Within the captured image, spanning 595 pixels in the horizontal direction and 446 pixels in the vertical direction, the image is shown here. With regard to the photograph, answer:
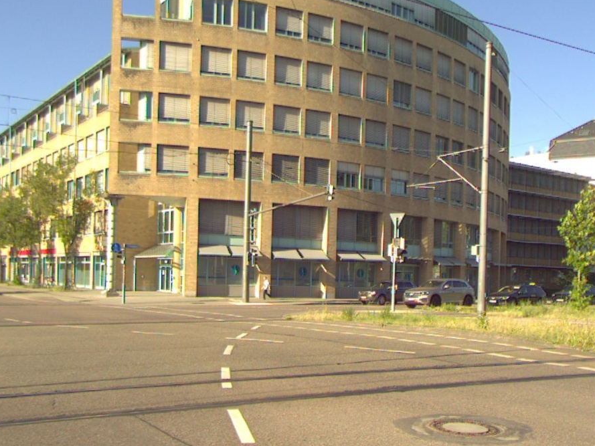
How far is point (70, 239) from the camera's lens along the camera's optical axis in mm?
64027

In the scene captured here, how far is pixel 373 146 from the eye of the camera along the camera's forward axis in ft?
177

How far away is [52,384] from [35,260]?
239ft

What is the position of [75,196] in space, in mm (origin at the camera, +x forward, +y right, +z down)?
(54824, -18576, -2089)

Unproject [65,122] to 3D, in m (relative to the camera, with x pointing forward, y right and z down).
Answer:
(69.83, -24.62, -10.22)

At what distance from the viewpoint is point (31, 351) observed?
1065 centimetres

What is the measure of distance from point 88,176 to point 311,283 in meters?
19.9

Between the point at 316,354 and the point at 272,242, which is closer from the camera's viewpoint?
the point at 316,354

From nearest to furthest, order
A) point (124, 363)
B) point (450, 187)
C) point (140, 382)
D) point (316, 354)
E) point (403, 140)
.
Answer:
point (140, 382), point (124, 363), point (316, 354), point (403, 140), point (450, 187)

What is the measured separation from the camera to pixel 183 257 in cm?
4654

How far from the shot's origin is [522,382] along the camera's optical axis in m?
9.20

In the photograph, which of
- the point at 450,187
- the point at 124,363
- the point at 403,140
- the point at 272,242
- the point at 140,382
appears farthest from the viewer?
the point at 450,187

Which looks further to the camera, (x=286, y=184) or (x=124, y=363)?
(x=286, y=184)

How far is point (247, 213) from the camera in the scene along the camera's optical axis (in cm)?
4414

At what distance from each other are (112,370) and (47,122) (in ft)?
234

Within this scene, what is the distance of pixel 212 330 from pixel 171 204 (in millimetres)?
40915

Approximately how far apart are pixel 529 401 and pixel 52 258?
67134 mm

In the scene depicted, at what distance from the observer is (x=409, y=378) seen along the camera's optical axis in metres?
9.39

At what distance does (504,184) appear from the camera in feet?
259

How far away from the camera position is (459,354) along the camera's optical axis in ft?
41.1

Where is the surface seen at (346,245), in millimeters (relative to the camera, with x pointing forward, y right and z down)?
(52716, 3868, 1718)

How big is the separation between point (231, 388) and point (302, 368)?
7.16ft

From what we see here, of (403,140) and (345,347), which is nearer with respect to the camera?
(345,347)
